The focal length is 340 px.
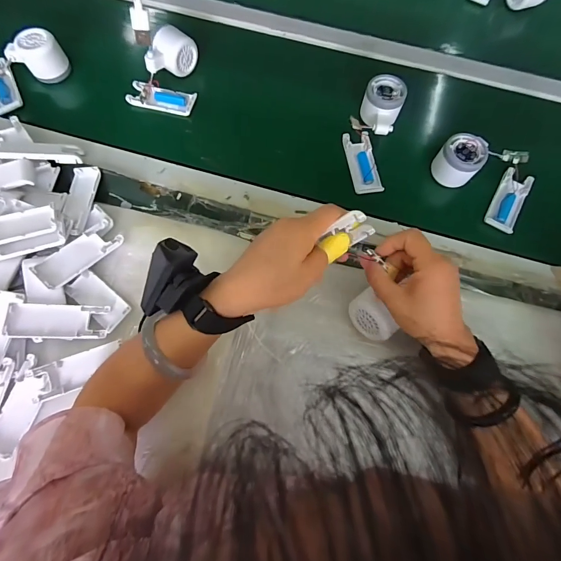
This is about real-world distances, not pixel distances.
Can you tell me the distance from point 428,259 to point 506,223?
254mm

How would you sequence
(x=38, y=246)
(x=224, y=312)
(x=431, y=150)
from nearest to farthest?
(x=224, y=312), (x=38, y=246), (x=431, y=150)

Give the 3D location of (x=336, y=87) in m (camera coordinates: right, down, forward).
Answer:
(0.094, -0.323, 0.550)

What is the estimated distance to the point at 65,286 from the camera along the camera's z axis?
0.416m

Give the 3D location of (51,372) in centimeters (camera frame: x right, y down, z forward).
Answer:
(-26.4, 10.5, 39.3)

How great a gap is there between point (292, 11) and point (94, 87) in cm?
44.2

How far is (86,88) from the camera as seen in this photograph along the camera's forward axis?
59.3 centimetres

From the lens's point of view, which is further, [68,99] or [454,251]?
[68,99]

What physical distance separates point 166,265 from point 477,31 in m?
0.780

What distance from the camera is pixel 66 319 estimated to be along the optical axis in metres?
0.403

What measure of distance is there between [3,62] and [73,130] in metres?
0.126

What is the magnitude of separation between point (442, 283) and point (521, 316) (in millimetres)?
202

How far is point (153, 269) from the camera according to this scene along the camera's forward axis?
29.1 centimetres

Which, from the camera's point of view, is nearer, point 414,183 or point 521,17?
point 414,183

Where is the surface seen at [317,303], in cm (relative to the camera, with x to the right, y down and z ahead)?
(4.6, 2.8, 41.6)

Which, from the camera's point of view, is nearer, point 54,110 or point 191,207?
point 191,207

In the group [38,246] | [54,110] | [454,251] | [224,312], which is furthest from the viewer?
[54,110]

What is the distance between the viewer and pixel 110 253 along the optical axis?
1.442 feet

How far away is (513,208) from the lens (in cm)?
47.5

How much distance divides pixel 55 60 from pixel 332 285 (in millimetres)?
552

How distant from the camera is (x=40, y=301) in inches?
15.81

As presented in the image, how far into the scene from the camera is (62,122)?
579mm

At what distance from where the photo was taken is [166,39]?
0.495 meters
